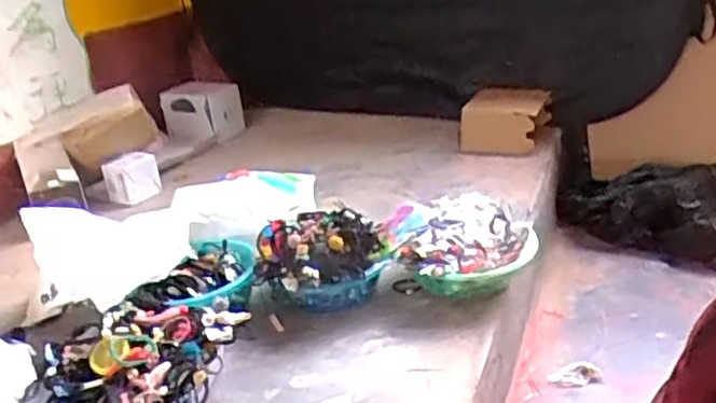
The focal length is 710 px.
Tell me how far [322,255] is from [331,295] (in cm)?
7.4

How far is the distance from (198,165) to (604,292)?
115.1cm

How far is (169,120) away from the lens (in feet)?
7.079

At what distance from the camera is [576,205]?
1631 millimetres

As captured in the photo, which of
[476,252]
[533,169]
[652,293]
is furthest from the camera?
[533,169]

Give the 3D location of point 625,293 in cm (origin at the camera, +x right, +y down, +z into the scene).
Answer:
(56.6, 19.5, 149.2)

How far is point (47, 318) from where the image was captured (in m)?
1.222

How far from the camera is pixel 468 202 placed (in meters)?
1.212

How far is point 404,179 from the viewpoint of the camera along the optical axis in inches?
64.10

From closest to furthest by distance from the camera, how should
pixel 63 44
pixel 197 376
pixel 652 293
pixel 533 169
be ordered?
1. pixel 197 376
2. pixel 652 293
3. pixel 533 169
4. pixel 63 44

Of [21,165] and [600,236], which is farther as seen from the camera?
[21,165]

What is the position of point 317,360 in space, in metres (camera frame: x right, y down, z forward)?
(-0.061, 0.239, 1.059)

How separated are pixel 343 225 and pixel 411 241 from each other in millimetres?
115

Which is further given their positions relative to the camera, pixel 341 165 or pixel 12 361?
pixel 341 165

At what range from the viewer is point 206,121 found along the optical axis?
2.141 meters

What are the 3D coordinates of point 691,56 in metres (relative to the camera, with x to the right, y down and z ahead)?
(0.923, -0.401, 1.952)

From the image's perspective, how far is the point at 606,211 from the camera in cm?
160.3

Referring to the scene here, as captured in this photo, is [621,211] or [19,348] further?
[621,211]

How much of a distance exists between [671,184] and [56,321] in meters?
1.277

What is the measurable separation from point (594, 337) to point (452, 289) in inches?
15.01

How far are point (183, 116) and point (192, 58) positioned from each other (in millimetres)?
219

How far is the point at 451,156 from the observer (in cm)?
174.0

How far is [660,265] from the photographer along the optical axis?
5.039ft
